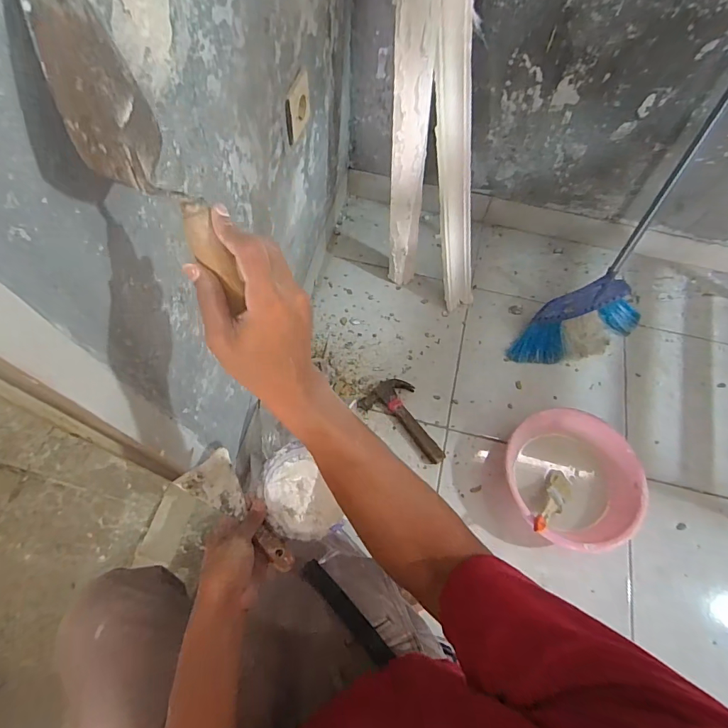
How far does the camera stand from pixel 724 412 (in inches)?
39.51

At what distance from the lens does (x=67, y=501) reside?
875 millimetres

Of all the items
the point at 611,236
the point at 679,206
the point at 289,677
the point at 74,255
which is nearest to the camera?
the point at 74,255

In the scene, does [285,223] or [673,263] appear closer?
[285,223]

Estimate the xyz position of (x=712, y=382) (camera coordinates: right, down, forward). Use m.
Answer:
(0.851, 0.044, 1.031)

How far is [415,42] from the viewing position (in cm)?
69.6

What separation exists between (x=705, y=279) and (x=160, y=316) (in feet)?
4.448

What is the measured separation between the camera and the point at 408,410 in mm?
962

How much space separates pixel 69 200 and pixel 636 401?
3.768 feet

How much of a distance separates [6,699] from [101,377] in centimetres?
75.3

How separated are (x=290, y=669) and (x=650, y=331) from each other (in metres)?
1.107

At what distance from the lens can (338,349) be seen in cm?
104.1

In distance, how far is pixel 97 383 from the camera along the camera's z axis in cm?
38.0

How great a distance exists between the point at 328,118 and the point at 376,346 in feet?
1.660

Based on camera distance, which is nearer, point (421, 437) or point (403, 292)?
point (421, 437)

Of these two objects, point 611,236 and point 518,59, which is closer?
point 518,59

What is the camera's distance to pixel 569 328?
3.480 feet

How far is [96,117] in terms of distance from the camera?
27.0cm

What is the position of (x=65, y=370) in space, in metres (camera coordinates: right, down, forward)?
(-0.238, 0.005, 0.337)

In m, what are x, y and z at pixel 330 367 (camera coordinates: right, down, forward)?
(-0.081, 0.008, 1.018)

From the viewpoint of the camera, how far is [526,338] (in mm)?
1043

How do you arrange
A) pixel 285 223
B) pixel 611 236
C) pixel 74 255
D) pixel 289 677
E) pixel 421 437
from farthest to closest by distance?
pixel 611 236
pixel 421 437
pixel 285 223
pixel 289 677
pixel 74 255

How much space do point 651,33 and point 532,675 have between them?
100.7cm
